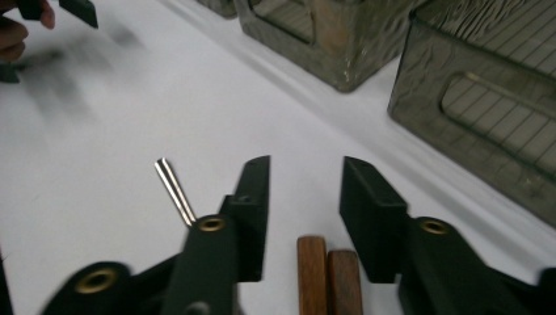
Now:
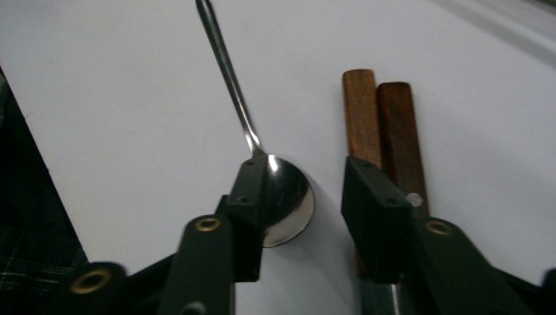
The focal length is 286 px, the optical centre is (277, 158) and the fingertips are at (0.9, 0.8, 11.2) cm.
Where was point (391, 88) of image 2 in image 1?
[339, 257]
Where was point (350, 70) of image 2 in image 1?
[303, 236]
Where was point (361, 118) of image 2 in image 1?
[311, 291]
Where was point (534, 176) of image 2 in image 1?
out of view
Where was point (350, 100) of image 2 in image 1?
[302, 270]
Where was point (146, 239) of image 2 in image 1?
out of view
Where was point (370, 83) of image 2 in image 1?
[320, 251]
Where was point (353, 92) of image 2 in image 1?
[305, 261]
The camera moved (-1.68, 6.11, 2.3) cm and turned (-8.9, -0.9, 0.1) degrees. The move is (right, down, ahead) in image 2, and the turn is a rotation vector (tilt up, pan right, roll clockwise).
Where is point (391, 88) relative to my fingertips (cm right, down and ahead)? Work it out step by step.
Match in image 1: (339, 257)
Lens distortion: small
Corrected for the turn = (339, 257) rotated by (8.9, 0.9, -0.1) degrees = (341, 210)
Shift in y = 210 - 88 = 122 px
Pixels from centre = 210 - 158 = 52 px
Depth = (focal length * move down - pixels from centre * move ahead) / shift = (286 * 6.11 - 52 * 2.3) / 122 = (1747.46 - 119.6) / 122 = 1627.86 / 122 = 13.3 cm
Right of the camera = (x - centre x) * depth / focal length = (391 - 277) * 13.3 / 286 = 5.3 cm
Down from the camera = (y - centre y) * depth / focal length = (88 - 158) * 13.3 / 286 = -3.3 cm
From the fingertips = (right, down, depth) - fingertips = (5.3, -3.3, 13.3) - (0.9, 0.8, 11.2) = (4.4, -4.1, 2.1) cm
Would the fingertips close on that exact spot? no
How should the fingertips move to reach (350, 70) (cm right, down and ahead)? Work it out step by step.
Match in image 1: (303, 236)
Lens distortion: small
Corrected for the turn = (303, 236) rotated by (8.9, 0.9, -0.1) degrees = (307, 190)
Shift in y = 190 - 70 = 120 px
Pixels from centre = 190 - 158 = 32 px
Depth = (focal length * move down - pixels from centre * move ahead) / shift = (286 * 6.11 - 32 * 2.3) / 120 = (1747.46 - 73.6) / 120 = 1673.86 / 120 = 13.9 cm
Right of the camera = (x - centre x) * depth / focal length = (350 - 277) * 13.9 / 286 = 3.5 cm
Down from the camera = (y - centre y) * depth / focal length = (70 - 158) * 13.9 / 286 = -4.3 cm
From the fingertips = (right, down, depth) - fingertips = (3.5, -4.3, 13.9) - (0.9, 0.8, 11.2) = (2.6, -5.1, 2.7) cm
Would the fingertips close on that exact spot? no
